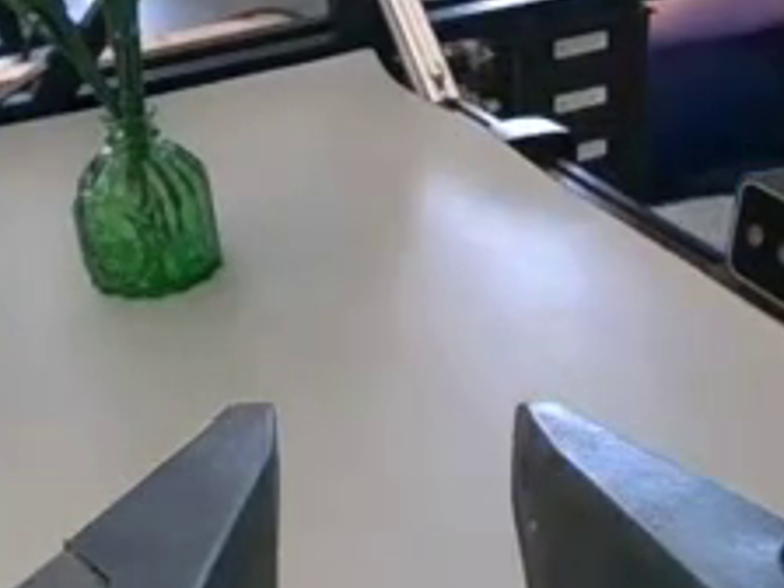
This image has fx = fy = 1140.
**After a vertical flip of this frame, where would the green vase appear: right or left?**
left

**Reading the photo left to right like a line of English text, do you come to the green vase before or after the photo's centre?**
before

